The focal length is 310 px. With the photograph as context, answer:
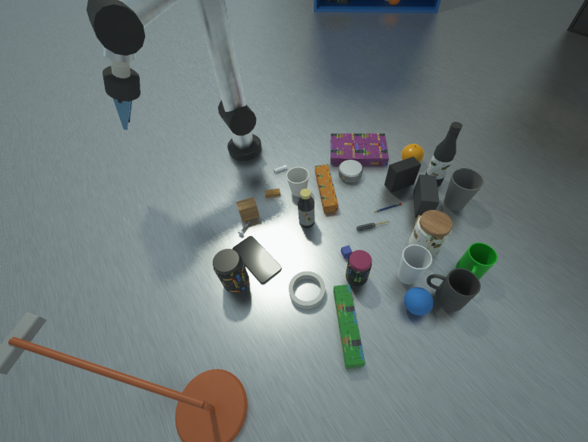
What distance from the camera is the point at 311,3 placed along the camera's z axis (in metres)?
2.065

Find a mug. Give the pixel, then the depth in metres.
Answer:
(479,255), 0.842 metres

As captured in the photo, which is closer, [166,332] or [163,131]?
[166,332]

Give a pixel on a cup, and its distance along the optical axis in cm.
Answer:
[459,194], 91.1 cm

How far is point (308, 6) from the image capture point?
80.20 inches

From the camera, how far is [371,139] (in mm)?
1162

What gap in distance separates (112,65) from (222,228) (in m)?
0.522

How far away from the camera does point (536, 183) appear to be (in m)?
1.026

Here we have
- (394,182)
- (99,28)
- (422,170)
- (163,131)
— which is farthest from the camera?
(163,131)

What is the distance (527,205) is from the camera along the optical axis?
975 mm

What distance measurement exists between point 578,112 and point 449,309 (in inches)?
42.78

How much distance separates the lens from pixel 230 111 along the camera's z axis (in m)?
1.033

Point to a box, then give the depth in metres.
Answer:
[348,327], 0.750 metres

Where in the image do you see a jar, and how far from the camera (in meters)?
[358, 268], 0.770 meters

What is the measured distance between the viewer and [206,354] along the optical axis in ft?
2.523

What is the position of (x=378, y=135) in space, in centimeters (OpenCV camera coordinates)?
(32.6, -33.1, 117.5)

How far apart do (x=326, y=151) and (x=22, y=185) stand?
1.176 meters

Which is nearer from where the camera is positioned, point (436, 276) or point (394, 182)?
point (436, 276)

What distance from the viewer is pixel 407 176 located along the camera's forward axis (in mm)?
1001

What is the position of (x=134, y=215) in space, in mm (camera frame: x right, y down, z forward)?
(-549, -19, 1053)

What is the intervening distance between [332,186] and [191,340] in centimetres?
62.3
